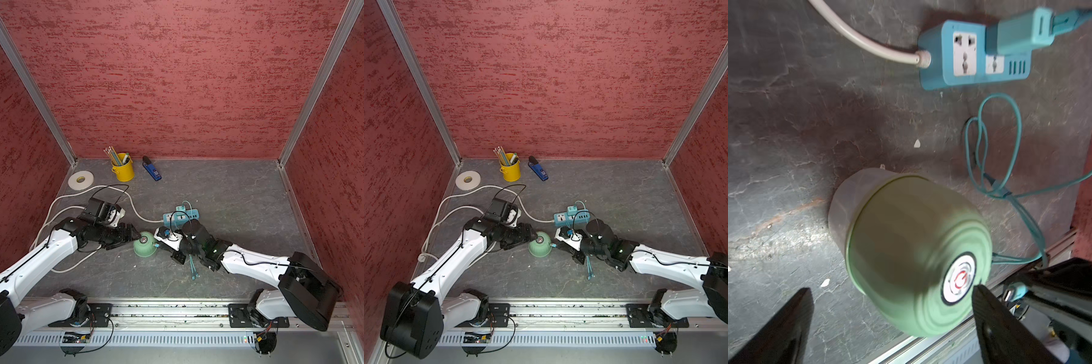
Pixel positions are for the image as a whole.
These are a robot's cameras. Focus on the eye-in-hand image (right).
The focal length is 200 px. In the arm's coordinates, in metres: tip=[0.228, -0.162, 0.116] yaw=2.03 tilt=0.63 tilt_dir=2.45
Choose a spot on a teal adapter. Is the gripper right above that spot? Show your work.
Teal adapter: pixel (1019, 35)
Going straight down, the gripper lands at: (878, 281)
Error right in the picture ≈ 0.161 m
Error up in the picture ≈ 0.147 m
Picture right, in the arm's axes = (cos(yaw), sin(yaw)) = (cos(2.03), sin(2.03)) = (-0.443, 0.896)
Picture up, in the arm's axes = (-sin(yaw), cos(yaw)) = (-0.896, -0.443)
Move = error right * picture right + error up * picture up = 0.161 * (-0.443, 0.896) + 0.147 * (-0.896, -0.443) = (-0.203, 0.079) m
Target = tip + move = (0.228, -0.162) + (-0.203, 0.079) = (0.025, -0.083) m
Length of the move = sqrt((-0.203)^2 + 0.079^2) = 0.218 m
Lined up (within 0.02 m)? 0.218 >= 0.02, so no
